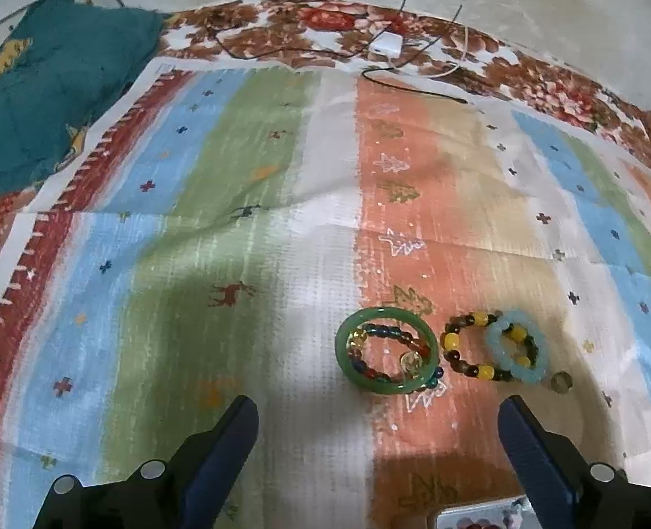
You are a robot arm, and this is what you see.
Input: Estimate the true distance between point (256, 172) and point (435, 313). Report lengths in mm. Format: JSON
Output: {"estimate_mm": 235}
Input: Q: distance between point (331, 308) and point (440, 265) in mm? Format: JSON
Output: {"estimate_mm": 112}
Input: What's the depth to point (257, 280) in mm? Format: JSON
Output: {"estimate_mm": 277}
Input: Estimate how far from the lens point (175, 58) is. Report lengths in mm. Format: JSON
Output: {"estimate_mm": 566}
